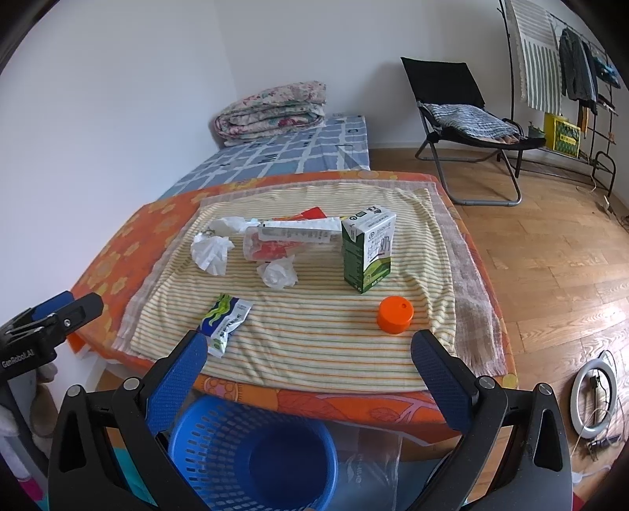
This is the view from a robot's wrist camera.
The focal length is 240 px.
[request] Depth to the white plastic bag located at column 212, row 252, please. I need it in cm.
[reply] 37.9 cm
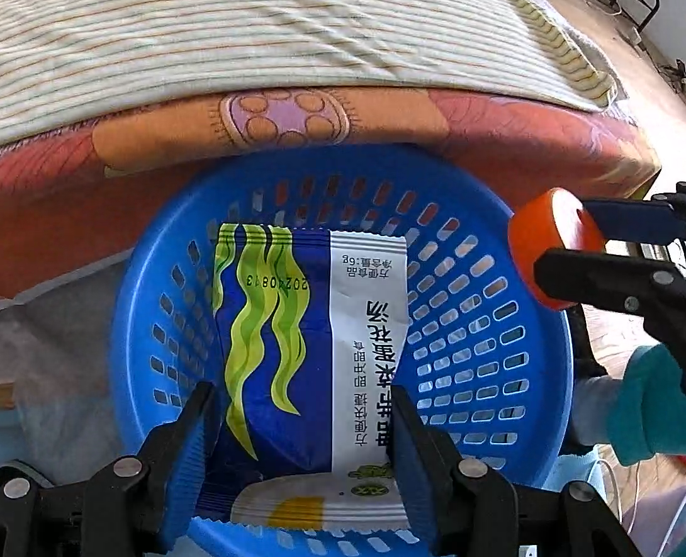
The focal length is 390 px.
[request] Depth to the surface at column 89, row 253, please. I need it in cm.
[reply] 21.6 cm
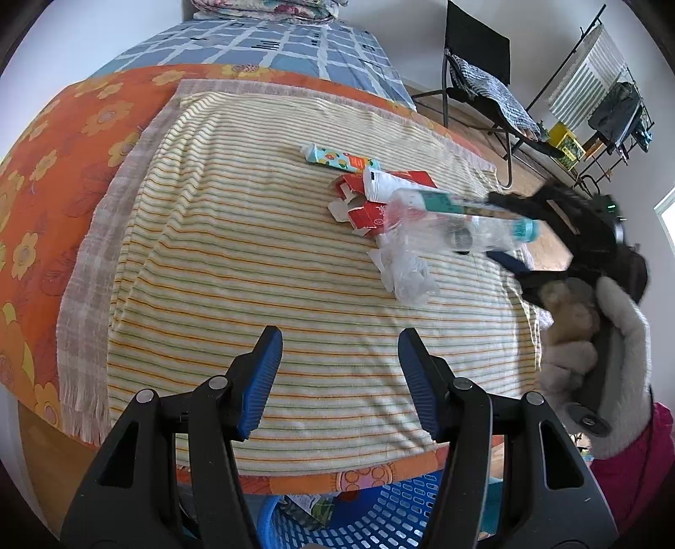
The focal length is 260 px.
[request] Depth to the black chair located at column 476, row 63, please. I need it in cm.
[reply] 96.1 cm
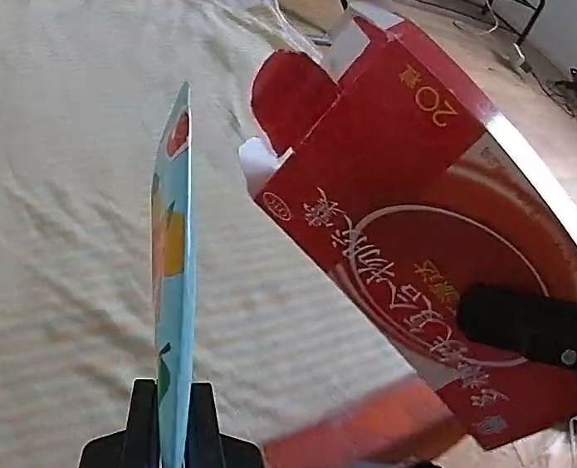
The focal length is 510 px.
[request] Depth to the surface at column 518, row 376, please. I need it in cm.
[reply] 15.3 cm
